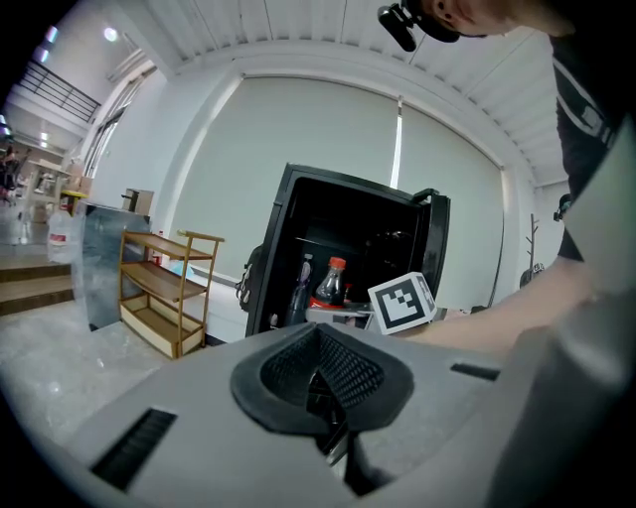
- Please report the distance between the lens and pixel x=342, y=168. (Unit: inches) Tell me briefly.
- In this image, the depth of pixel x=342, y=168 is roughly 42.3 inches.
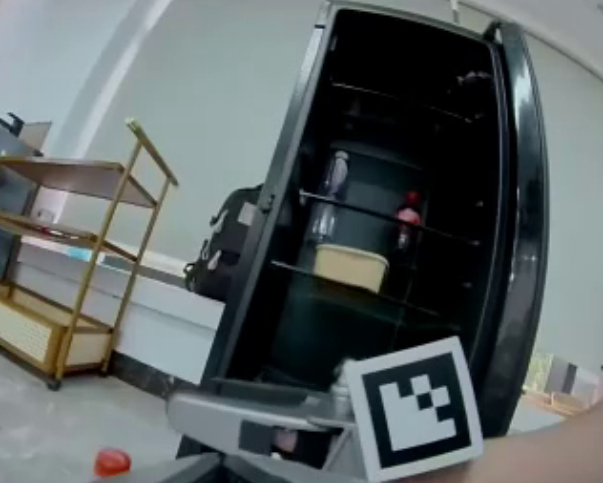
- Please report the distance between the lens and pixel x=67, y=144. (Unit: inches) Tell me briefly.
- In this image, the depth of pixel x=67, y=144 is roughly 45.8 inches.
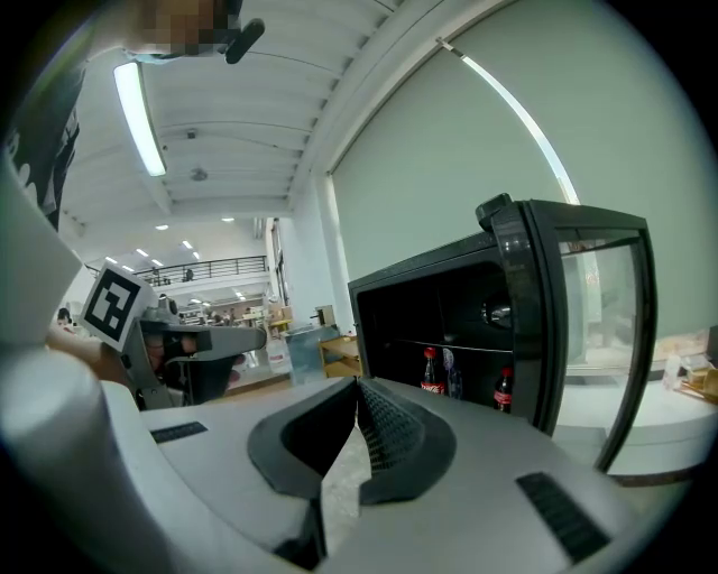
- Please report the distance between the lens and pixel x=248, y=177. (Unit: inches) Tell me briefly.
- In this image, the depth of pixel x=248, y=177 is roughly 75.0 inches.
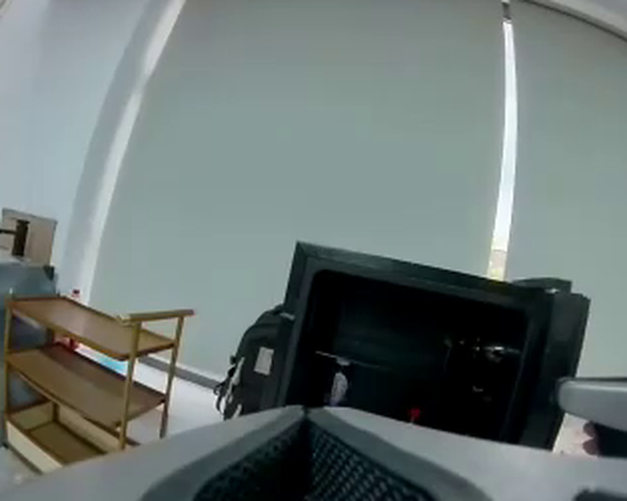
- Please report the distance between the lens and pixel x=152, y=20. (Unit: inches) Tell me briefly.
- In this image, the depth of pixel x=152, y=20 is roughly 52.0 inches.
